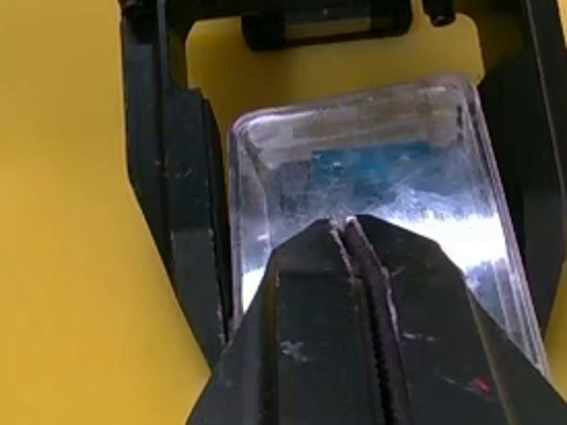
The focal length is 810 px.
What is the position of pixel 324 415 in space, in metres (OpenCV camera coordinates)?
(0.003, 0.015, 0.063)

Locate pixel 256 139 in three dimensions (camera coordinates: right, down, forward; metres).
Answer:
(-0.004, -0.011, 0.121)

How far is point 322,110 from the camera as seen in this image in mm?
120

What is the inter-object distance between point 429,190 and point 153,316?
0.054 m

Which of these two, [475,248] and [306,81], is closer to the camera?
[475,248]

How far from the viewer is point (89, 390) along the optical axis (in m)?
0.137

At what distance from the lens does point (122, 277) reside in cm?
14.7

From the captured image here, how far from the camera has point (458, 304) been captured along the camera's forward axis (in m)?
0.074

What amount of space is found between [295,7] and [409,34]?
1.23 inches

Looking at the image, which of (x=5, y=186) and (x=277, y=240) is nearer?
(x=277, y=240)

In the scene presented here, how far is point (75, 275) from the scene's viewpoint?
5.82 inches

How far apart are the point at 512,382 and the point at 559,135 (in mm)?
74

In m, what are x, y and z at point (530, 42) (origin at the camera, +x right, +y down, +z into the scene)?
(0.041, -0.029, 0.134)

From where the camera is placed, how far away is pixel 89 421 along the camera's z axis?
0.135 meters

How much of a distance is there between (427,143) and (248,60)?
64 millimetres

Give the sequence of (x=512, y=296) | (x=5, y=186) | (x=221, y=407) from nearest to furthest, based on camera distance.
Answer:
(x=221, y=407), (x=512, y=296), (x=5, y=186)

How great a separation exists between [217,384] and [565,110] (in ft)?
0.290

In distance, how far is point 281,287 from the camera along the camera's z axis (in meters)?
0.076

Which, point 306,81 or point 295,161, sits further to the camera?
point 306,81

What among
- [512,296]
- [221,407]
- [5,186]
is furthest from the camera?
[5,186]

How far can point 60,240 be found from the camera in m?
0.152

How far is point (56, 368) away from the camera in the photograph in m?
0.140

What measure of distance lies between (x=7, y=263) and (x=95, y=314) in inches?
0.84
